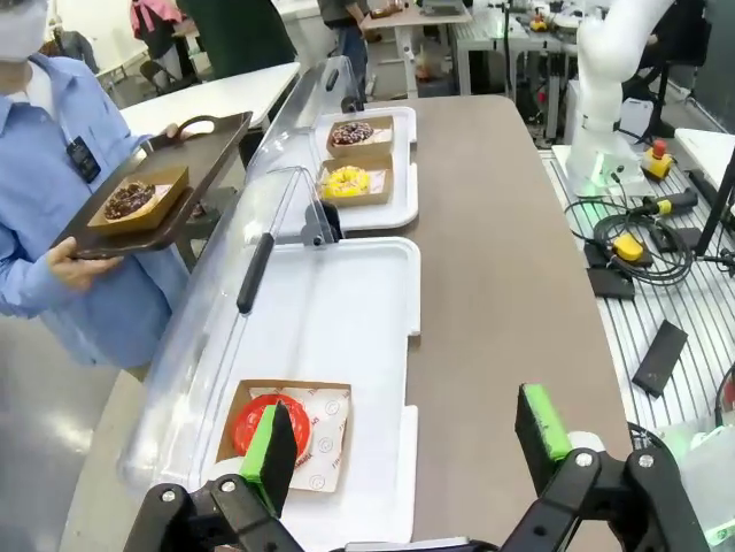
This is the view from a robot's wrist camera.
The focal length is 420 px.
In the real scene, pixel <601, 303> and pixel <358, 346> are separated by 0.548 m, point to point.
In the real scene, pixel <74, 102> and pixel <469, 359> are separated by 0.698 m, point to point.
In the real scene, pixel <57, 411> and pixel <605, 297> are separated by 2.006 m, point to point.
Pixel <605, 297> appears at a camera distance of 0.762 m.
